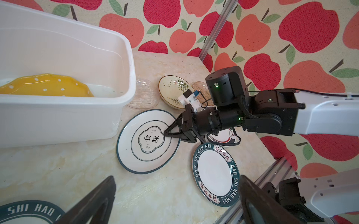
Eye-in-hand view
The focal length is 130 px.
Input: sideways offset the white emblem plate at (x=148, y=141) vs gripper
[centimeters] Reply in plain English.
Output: 8.2 cm left to line up with the white emblem plate at (x=148, y=141).
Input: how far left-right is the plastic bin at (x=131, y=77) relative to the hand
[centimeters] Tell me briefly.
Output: Approximately 9.3 cm left.
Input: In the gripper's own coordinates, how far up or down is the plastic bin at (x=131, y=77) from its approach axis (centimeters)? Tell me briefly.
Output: 2.6 cm up.
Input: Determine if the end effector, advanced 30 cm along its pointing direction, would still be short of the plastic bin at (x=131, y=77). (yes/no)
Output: no
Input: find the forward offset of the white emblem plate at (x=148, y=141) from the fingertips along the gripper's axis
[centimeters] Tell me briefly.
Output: Looks like 23.9 cm.
